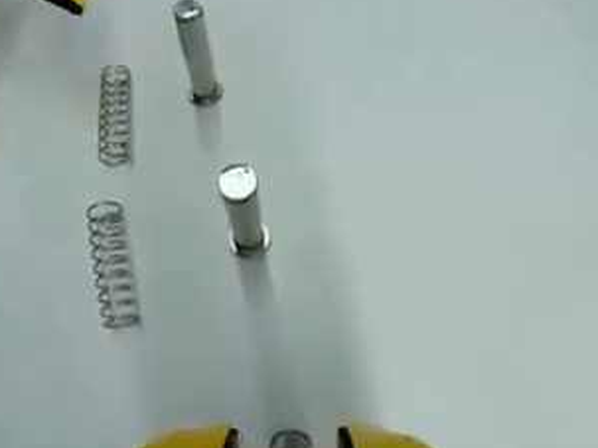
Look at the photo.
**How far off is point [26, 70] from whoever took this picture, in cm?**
roughly 20.4 centimeters

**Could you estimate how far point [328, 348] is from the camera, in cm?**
roughly 16.1 centimeters

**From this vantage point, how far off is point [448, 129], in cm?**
roughly 20.2 centimeters

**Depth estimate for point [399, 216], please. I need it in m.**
roughly 0.183 meters

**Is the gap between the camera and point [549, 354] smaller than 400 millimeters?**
yep

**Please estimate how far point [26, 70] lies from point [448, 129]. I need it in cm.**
roughly 24.6 centimeters

